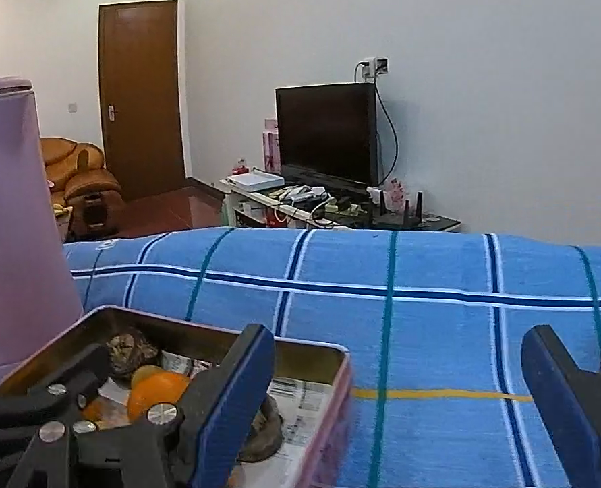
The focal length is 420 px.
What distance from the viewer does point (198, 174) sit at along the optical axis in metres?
4.185

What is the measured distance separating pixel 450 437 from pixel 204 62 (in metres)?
3.925

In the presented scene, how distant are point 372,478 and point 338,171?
178.6 centimetres

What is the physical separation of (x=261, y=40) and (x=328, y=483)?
9.244ft

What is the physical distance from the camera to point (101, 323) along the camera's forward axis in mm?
293

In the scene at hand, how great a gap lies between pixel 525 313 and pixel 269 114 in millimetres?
2578

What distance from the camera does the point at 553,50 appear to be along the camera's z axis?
1.030 metres

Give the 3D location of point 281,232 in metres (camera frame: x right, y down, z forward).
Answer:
(-0.017, -0.010, 0.373)

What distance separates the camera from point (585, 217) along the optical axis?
1088 millimetres

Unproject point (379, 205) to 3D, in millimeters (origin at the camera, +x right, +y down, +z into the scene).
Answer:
(309, -150, 1605)

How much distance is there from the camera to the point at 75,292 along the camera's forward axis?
1.162 ft

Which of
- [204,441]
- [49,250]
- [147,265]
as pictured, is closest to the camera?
[204,441]

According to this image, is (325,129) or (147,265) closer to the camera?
(147,265)

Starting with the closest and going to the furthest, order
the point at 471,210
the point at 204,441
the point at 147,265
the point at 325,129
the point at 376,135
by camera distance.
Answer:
the point at 204,441 < the point at 147,265 < the point at 471,210 < the point at 376,135 < the point at 325,129

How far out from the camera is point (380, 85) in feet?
5.688

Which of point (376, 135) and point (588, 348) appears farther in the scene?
point (376, 135)

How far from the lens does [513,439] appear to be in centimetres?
19.1

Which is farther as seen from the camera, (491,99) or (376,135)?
(376,135)

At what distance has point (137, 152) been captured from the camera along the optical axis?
411.1cm

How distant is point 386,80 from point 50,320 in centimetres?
169.4

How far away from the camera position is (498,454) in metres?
0.184

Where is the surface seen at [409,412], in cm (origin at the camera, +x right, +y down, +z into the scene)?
(6.1, 10.3, 23.1)

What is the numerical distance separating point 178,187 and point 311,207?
3051mm
